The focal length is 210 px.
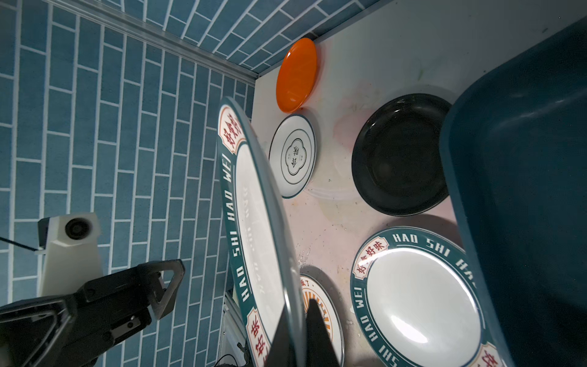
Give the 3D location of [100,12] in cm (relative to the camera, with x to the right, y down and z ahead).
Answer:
(-45.2, -38.4, 47.3)

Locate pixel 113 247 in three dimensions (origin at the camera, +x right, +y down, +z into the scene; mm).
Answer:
(-504, 140, 561)

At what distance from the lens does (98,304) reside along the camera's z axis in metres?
0.20

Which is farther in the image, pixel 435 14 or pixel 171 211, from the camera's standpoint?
pixel 171 211

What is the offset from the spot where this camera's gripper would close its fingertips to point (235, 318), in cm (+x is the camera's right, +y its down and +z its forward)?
(-21.1, 35.1, 60.3)

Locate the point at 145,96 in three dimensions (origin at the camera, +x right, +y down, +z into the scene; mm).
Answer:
(-417, -243, 561)

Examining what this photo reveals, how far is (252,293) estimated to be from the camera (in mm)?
175

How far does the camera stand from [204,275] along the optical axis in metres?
0.72

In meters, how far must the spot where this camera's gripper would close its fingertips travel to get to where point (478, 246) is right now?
0.17

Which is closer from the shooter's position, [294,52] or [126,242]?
[294,52]

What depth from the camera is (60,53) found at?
46.2 cm

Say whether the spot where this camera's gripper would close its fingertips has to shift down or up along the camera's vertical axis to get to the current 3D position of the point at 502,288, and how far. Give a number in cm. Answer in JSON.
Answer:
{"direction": "down", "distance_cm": 2.7}

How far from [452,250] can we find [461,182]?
85 mm

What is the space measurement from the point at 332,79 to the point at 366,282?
0.35 metres

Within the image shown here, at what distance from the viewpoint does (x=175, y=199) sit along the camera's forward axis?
638 mm

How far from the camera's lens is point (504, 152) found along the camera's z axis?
20.2 centimetres

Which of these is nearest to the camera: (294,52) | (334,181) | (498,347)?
(498,347)

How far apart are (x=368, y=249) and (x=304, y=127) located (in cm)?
27.1

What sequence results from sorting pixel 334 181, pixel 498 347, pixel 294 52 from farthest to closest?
pixel 294 52, pixel 334 181, pixel 498 347

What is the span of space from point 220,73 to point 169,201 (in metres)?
0.41

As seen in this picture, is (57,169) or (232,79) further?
(232,79)

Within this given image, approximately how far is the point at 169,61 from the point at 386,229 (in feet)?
2.27

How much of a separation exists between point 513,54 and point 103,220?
2.712ft

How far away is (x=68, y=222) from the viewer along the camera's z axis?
0.660ft

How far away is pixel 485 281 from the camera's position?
163 millimetres

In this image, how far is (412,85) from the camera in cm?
28.7

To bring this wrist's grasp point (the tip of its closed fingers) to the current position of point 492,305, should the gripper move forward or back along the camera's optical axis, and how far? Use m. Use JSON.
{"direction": "forward", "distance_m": 0.064}
